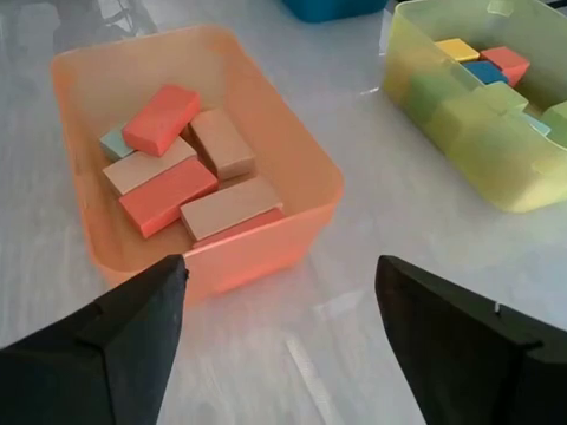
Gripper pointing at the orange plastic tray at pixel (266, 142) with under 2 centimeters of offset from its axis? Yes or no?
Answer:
Yes.
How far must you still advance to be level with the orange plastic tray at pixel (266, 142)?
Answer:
16.5 centimeters.
